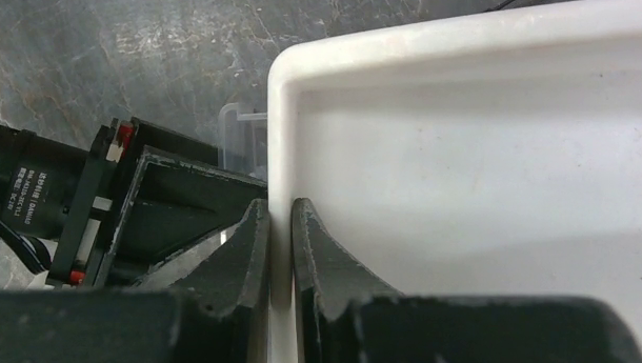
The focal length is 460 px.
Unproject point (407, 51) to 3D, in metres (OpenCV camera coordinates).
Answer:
(0.022, -0.033, 0.116)

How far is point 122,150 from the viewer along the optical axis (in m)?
0.24

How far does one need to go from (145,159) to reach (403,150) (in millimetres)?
127

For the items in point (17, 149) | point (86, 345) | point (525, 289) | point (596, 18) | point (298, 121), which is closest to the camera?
point (86, 345)

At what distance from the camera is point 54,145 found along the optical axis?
0.24 meters

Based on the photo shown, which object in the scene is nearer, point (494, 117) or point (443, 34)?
point (443, 34)

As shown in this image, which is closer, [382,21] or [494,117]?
[494,117]

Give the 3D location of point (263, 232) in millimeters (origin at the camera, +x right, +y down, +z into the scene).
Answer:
(-14, 12, 111)

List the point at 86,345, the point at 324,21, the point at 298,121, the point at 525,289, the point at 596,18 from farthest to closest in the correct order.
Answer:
1. the point at 324,21
2. the point at 525,289
3. the point at 298,121
4. the point at 596,18
5. the point at 86,345

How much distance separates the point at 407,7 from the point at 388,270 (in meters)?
0.26

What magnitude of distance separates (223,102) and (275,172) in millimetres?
233

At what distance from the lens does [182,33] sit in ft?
1.11

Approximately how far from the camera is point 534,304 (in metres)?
0.04

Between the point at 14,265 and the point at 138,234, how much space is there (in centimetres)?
19.6

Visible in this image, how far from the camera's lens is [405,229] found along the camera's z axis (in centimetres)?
15.7

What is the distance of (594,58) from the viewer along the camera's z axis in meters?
0.14

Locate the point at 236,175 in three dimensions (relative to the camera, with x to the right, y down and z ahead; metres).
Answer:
(-0.047, -0.004, 0.248)

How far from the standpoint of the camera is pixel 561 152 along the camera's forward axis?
152 mm

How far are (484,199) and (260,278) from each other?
9.7cm

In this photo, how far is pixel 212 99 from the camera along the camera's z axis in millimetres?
346

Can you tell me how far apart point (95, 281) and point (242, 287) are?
180 millimetres

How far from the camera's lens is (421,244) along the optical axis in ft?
0.52
